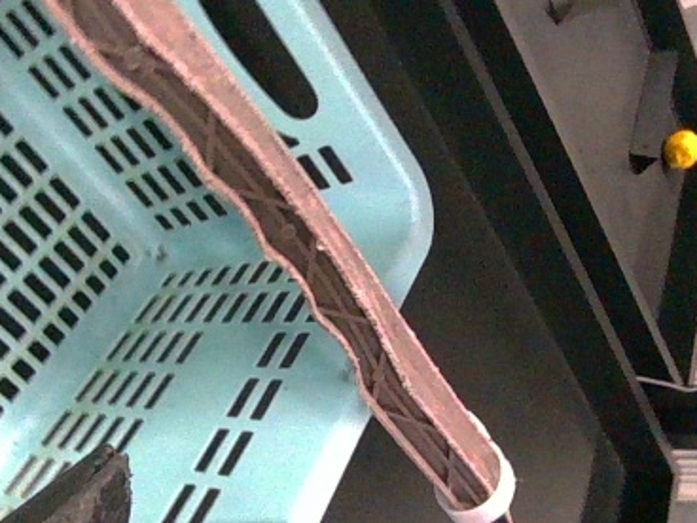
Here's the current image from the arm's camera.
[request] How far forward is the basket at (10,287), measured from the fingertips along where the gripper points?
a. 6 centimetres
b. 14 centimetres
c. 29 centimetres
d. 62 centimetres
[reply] c
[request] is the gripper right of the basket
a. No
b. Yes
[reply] b
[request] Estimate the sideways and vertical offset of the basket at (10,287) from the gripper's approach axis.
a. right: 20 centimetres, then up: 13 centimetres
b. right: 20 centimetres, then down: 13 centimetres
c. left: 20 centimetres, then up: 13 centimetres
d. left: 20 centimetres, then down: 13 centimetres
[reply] d
